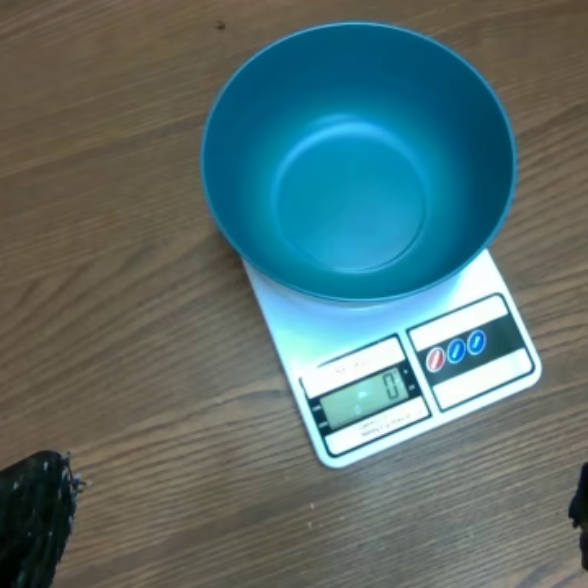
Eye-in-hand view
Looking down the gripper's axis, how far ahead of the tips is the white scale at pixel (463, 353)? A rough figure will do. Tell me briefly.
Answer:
Looks like 214 millimeters.
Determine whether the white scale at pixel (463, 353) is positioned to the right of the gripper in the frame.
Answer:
yes
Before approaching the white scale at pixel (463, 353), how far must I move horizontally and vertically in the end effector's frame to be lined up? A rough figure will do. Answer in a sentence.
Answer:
It's 83 millimeters right and 108 millimeters down in the gripper's frame.
